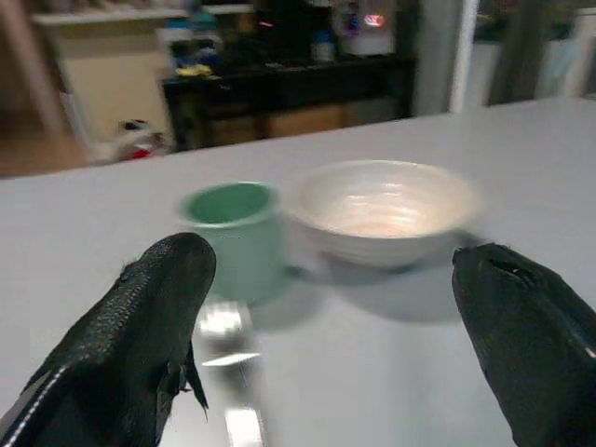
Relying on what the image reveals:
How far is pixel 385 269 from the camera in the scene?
354 millimetres

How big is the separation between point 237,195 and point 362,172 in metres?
0.141

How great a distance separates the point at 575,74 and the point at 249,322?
4.138ft

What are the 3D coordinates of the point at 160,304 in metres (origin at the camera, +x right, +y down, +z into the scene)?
(-0.026, 0.015, 0.069)

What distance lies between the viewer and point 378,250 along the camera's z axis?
30.1 centimetres

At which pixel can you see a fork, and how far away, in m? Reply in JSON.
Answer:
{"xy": [229, 358], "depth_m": 0.268}

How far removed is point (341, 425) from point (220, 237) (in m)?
0.149

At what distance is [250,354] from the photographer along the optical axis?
27.2 cm

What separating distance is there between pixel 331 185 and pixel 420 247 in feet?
0.412

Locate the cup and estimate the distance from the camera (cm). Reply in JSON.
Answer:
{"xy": [233, 233], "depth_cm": 28.0}

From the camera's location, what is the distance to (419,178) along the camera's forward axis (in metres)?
0.390

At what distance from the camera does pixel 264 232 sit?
289 millimetres

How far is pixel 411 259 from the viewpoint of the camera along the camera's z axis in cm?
31.8

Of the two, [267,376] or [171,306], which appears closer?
[171,306]

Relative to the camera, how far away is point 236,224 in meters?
0.277

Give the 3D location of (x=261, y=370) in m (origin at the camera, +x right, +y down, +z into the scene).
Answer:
(-0.027, 0.101, 0.260)

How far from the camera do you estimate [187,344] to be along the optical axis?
85mm

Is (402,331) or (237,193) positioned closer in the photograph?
(402,331)

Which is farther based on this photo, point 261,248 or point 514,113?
point 514,113
